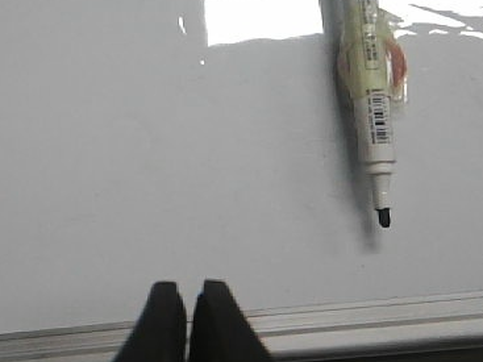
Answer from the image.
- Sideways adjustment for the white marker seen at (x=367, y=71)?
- Close to 8.0 centimetres to the right.
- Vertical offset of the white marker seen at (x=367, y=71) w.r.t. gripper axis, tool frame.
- About 0.3 centimetres up.
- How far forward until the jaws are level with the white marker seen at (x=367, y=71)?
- That'd be 17.5 centimetres.
